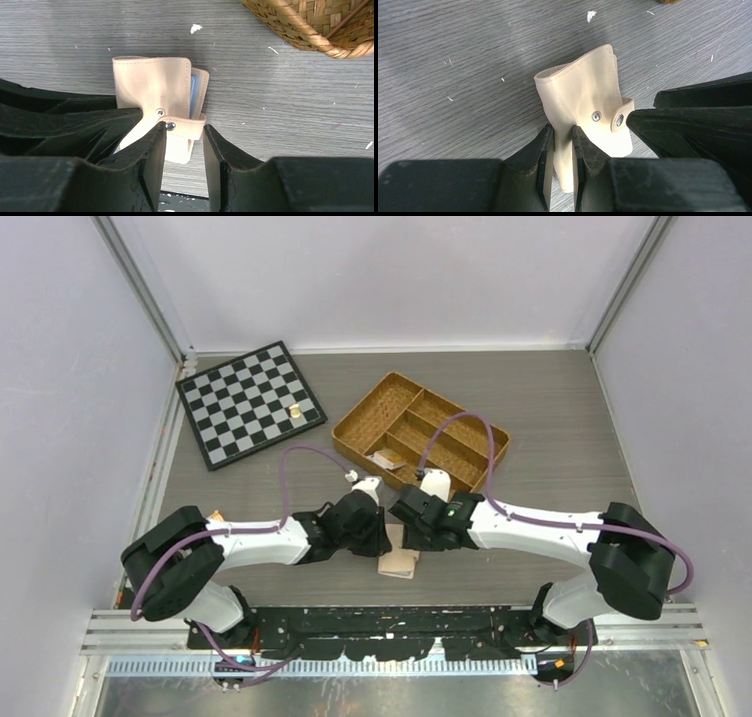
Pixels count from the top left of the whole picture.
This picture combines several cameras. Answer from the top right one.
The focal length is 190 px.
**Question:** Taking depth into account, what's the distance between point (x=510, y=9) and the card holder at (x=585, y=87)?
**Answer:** 0.071 metres.

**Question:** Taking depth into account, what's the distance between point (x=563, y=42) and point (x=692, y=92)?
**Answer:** 0.096 metres.

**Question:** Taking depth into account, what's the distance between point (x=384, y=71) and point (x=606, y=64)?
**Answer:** 0.136 metres.

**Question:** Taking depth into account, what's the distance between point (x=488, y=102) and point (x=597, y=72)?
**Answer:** 0.081 metres.

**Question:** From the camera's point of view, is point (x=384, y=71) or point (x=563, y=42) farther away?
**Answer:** Point (x=563, y=42).

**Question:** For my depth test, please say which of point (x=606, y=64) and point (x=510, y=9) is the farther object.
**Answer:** Point (x=606, y=64).

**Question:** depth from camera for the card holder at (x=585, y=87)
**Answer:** 0.138 metres.

